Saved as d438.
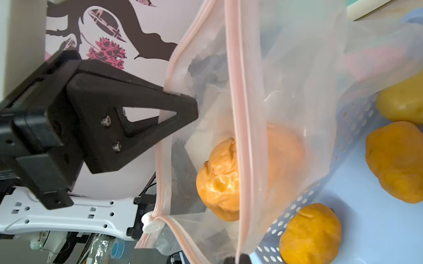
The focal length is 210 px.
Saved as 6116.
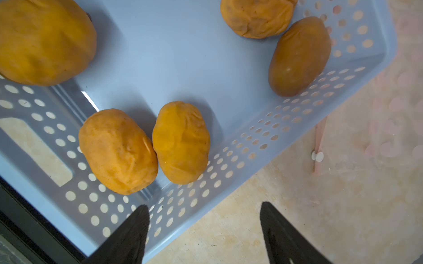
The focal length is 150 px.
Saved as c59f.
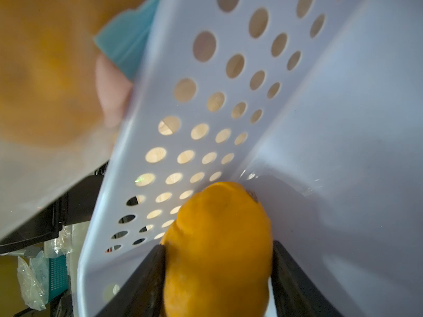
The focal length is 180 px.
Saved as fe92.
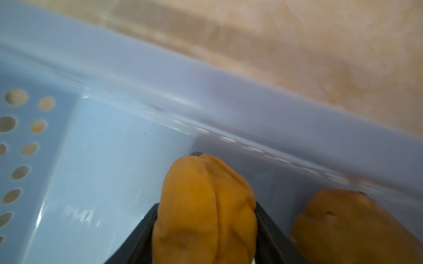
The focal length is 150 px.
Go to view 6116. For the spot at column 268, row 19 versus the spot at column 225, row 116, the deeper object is the spot at column 225, row 116.
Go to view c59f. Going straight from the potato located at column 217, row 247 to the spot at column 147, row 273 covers 3 cm.
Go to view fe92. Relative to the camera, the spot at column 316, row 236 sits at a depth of 8 cm.
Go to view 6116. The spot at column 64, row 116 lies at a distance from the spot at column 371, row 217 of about 53 cm.
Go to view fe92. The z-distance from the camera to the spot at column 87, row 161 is 11 cm.
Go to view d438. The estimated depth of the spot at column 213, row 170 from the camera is 16 cm.
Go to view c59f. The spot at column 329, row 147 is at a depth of 8 cm.
